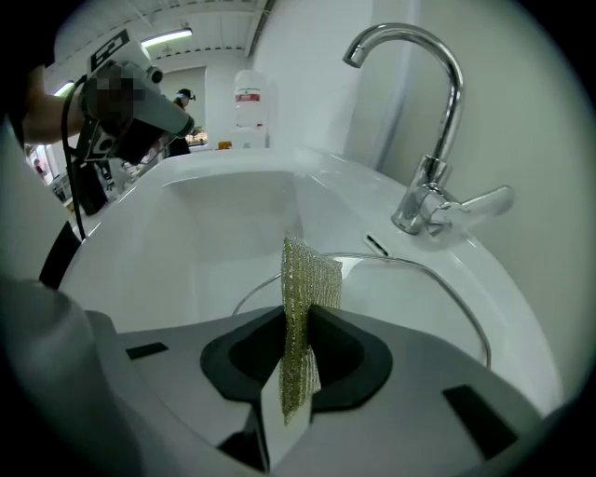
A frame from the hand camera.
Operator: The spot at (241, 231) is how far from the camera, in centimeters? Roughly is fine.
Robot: 32 cm
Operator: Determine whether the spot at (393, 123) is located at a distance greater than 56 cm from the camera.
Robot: no
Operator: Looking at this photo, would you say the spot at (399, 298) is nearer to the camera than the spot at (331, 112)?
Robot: yes
